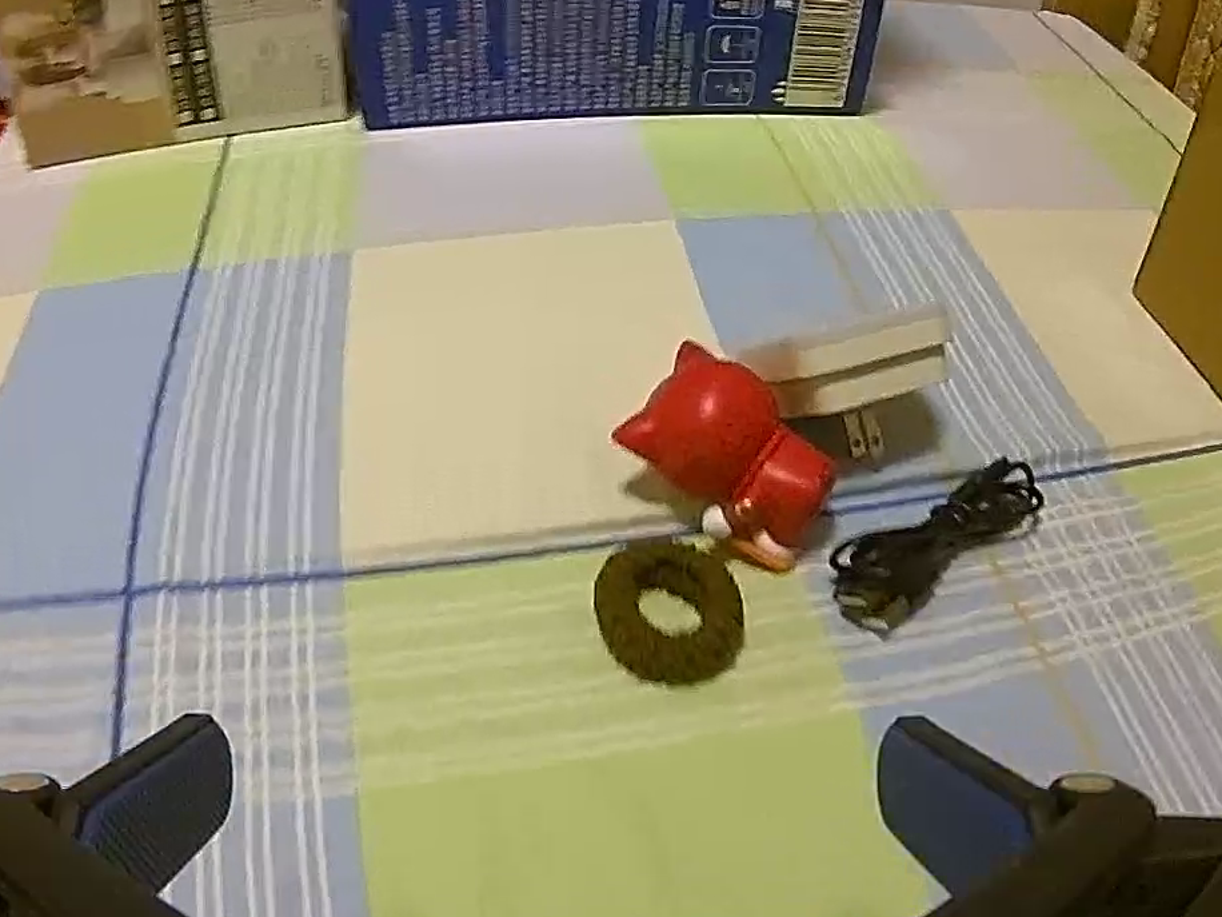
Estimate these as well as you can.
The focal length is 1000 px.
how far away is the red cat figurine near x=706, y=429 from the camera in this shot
~29.8 cm.
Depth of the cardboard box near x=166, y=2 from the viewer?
~41.0 cm.
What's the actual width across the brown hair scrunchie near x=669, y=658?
~4.4 cm.
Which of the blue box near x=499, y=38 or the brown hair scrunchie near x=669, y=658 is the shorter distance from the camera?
The brown hair scrunchie.
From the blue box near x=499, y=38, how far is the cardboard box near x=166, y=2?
~16.4 cm.
